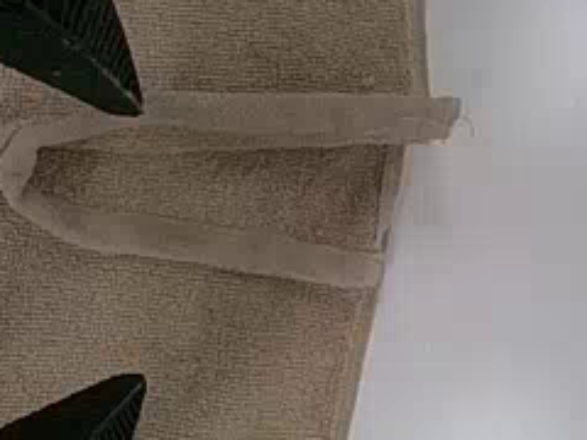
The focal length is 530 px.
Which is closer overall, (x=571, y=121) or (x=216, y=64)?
(x=216, y=64)

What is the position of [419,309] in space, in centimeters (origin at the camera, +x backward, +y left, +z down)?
(-24.5, -6.0, 4.2)

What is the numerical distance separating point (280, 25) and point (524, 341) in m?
0.187

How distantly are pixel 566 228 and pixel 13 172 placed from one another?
24.7 cm

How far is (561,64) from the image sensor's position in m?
0.259

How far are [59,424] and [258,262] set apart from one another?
0.312ft

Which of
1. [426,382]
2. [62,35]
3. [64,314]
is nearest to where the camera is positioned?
[62,35]

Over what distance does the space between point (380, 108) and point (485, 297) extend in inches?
4.20

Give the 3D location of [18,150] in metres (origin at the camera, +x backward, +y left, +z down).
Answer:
(-0.207, 0.100, -0.025)

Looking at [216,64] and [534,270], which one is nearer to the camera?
[216,64]

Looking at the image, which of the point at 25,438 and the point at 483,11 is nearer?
the point at 25,438

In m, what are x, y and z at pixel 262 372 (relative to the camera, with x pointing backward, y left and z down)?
(-0.221, 0.012, 0.063)

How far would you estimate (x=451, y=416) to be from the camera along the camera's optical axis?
0.246m

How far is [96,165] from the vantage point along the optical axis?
218 millimetres

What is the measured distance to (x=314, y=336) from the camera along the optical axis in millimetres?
229

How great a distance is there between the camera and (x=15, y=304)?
8.36 inches

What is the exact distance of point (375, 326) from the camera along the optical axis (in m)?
0.241

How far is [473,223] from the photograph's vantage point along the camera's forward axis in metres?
0.250

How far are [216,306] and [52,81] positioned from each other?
0.104 metres

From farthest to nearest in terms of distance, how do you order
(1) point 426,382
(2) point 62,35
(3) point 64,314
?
(1) point 426,382
(3) point 64,314
(2) point 62,35

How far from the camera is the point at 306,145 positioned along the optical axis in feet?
0.727

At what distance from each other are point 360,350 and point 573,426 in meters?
0.125

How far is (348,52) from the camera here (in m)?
0.227
